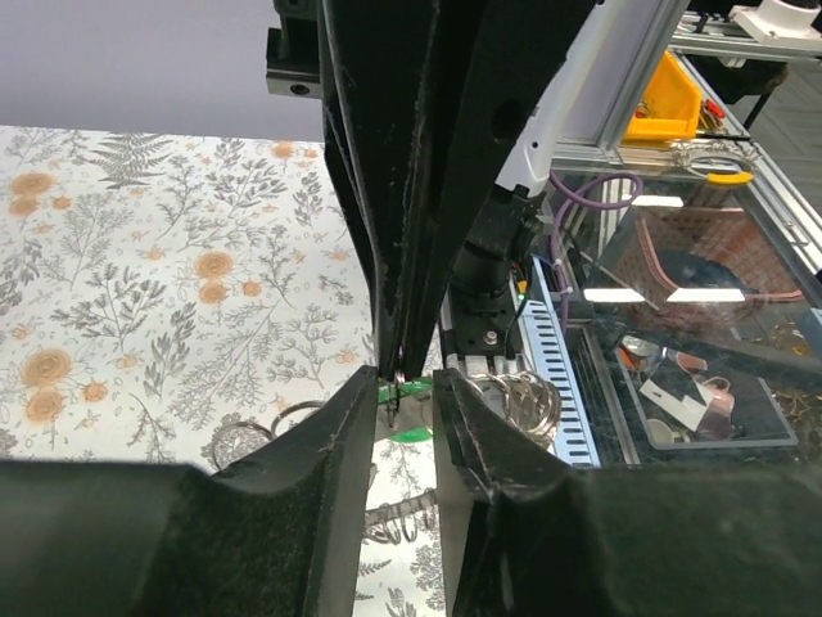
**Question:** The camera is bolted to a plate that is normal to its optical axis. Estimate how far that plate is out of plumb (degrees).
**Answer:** 50°

